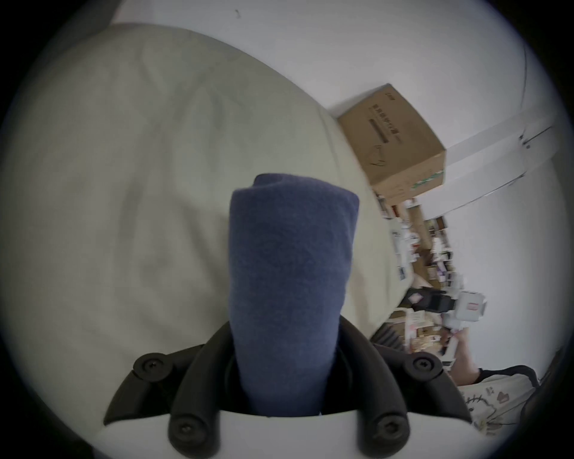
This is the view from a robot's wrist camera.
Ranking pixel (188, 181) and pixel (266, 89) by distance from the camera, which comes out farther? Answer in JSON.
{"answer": "pixel (266, 89)"}
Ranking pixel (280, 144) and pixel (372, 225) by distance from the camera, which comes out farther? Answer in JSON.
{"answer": "pixel (372, 225)"}
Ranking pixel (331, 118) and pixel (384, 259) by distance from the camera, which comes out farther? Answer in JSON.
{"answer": "pixel (331, 118)"}
